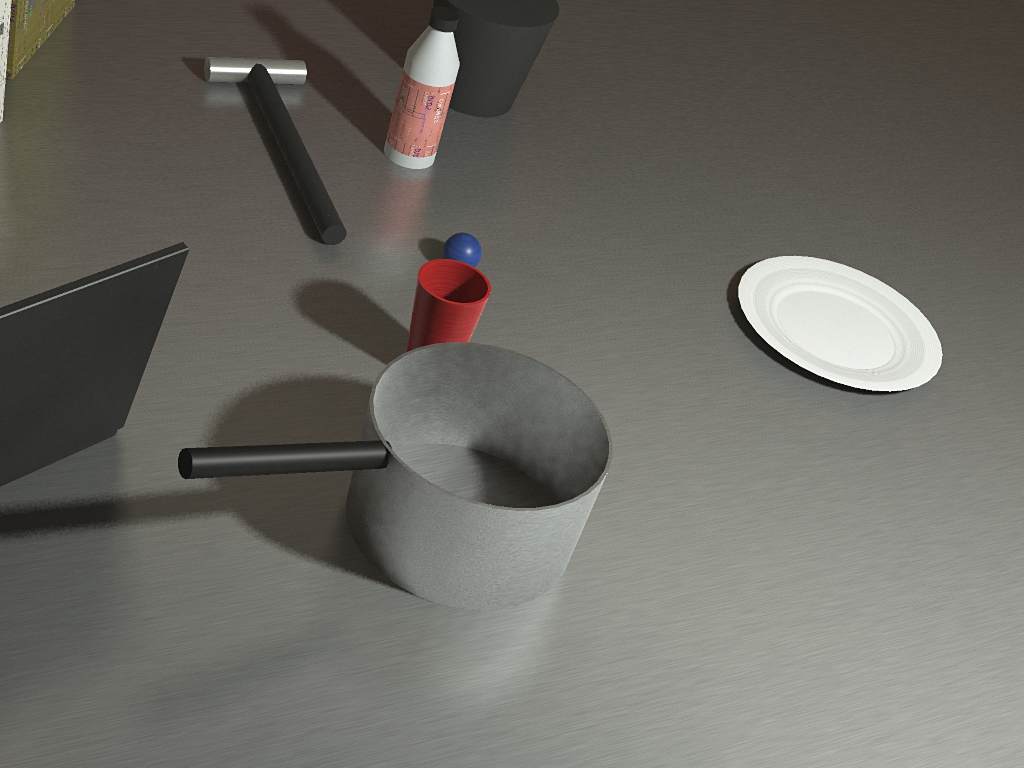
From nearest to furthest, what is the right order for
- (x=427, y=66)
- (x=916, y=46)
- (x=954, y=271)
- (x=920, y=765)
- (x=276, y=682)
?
(x=276, y=682)
(x=920, y=765)
(x=427, y=66)
(x=954, y=271)
(x=916, y=46)

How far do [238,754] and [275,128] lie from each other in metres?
0.806

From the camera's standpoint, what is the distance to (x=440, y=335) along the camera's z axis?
1.477m

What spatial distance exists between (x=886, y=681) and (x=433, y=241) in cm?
64.5

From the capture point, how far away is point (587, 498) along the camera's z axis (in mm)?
1290

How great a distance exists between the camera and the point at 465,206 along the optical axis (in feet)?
5.810

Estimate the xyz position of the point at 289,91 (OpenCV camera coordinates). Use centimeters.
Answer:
(-25.0, -32.9, 186.1)

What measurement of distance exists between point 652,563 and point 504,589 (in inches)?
6.44

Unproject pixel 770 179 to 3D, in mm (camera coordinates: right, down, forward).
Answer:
(310, -246, 1989)

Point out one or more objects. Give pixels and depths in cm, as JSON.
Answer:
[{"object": "ball", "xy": [463, 249], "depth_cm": 164.7}, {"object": "plate", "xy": [840, 323], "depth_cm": 177.5}]

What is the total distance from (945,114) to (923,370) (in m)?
0.656

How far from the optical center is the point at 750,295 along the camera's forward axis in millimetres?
1754

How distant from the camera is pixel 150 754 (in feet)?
3.731

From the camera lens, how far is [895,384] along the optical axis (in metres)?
1.693

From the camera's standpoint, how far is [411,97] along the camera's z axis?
1.751m

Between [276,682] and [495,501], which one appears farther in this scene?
[495,501]

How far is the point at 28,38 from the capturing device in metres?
1.748

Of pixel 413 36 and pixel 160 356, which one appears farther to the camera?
pixel 413 36
